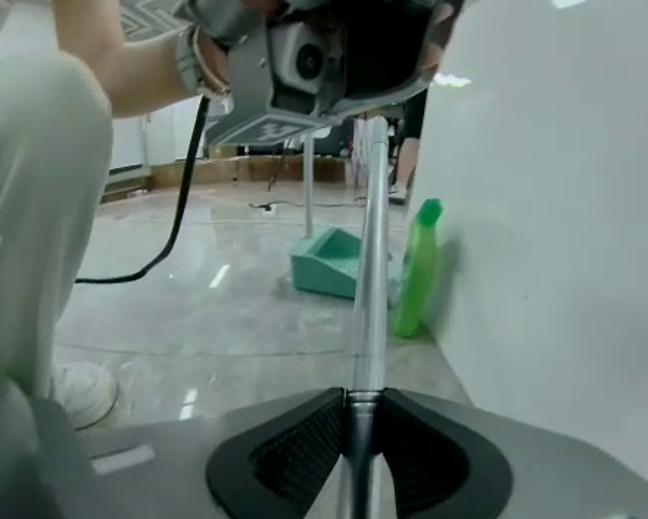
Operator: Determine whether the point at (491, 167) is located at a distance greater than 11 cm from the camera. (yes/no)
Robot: yes
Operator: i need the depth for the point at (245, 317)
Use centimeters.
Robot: 49.4 cm
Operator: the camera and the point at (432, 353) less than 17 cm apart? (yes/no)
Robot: no
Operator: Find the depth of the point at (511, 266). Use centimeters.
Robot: 22.2 cm
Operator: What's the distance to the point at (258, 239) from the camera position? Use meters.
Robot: 1.003 m
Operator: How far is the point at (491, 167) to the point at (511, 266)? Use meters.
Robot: 0.151 m
